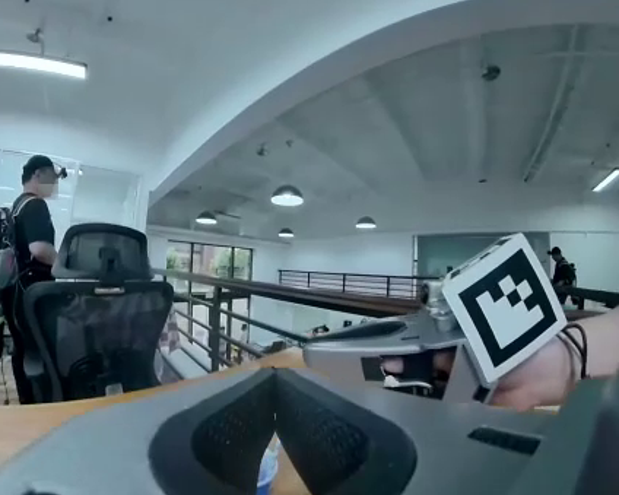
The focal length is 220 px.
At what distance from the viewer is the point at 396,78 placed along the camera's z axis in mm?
2608

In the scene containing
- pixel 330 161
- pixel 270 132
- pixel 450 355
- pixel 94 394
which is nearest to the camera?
pixel 450 355

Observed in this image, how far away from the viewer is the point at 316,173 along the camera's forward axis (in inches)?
220.83

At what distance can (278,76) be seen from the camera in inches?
46.85

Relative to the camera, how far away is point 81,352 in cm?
46.1

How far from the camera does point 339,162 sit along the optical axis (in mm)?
5112

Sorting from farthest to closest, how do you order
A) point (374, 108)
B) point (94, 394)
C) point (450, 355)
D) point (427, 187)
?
point (427, 187)
point (374, 108)
point (94, 394)
point (450, 355)

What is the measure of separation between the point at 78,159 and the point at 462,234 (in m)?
8.319

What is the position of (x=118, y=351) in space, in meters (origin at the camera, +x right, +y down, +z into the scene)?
(-0.711, 0.395, 0.593)

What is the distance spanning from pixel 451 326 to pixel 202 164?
8.107ft

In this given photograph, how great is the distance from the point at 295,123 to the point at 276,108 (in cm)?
259.7

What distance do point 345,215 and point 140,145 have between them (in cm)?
573.4

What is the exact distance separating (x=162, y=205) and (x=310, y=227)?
4571 mm

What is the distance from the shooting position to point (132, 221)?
8.379 ft

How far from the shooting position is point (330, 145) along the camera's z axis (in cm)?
438.1

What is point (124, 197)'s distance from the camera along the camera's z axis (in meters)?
2.800

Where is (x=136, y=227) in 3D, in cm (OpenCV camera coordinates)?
(-238.6, -32.1, 249.8)

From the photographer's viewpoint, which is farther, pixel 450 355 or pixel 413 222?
pixel 413 222

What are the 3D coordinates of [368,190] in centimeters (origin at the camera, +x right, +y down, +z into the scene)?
(181.6, -173.2, 667.9)

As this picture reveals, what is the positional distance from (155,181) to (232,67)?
1954 mm

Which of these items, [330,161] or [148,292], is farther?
[330,161]

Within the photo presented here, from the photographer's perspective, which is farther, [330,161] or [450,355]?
[330,161]

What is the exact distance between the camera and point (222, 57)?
5.921 ft
